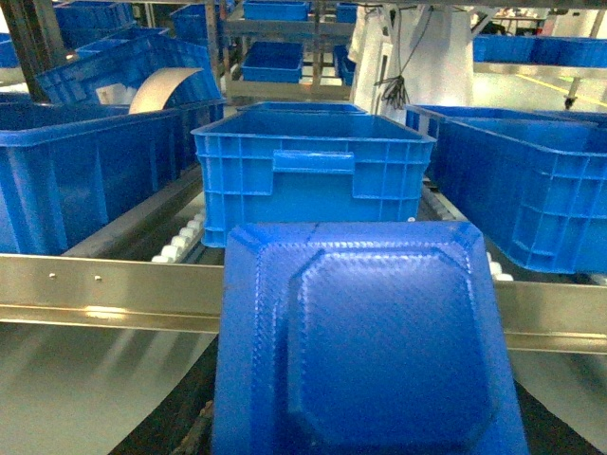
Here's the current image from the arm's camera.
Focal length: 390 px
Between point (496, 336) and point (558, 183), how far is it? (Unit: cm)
49.1 centimeters

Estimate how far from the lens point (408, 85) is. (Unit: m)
1.485 meters

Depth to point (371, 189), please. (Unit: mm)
507 millimeters

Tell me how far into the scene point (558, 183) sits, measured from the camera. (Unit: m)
0.465 meters

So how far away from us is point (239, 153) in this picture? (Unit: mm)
482 millimeters

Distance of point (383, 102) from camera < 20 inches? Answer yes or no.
no

